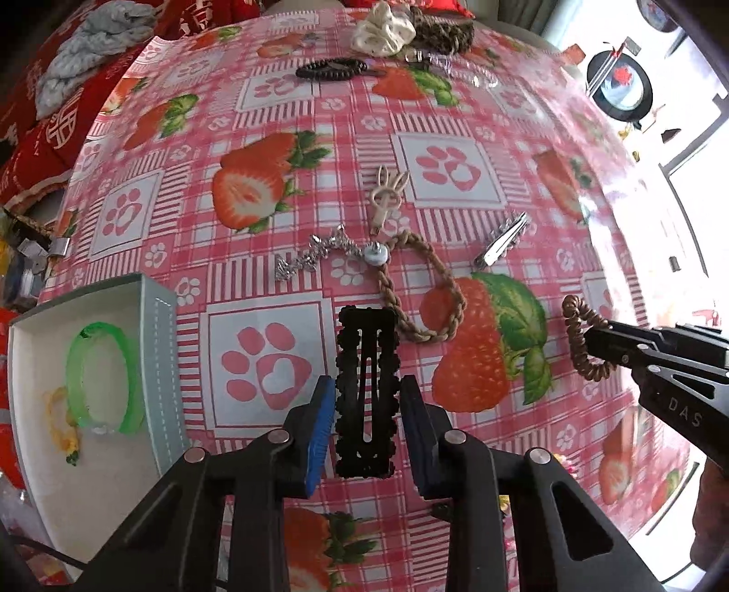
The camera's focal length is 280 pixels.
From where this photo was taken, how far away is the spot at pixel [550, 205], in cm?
About 14.9 cm.
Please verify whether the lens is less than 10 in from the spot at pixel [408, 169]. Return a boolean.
True
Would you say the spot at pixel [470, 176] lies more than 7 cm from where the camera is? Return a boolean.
True
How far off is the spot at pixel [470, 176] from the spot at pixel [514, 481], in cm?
About 15.6 cm.
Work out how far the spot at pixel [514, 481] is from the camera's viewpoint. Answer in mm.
About 61 mm.
